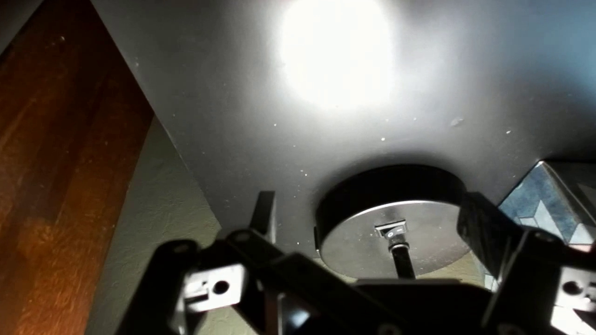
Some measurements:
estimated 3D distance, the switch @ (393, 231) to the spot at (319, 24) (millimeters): 141
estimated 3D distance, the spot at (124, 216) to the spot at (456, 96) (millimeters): 471
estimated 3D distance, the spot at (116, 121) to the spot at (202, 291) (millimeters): 173
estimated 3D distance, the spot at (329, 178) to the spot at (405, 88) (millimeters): 83
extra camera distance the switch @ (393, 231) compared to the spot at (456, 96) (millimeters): 40
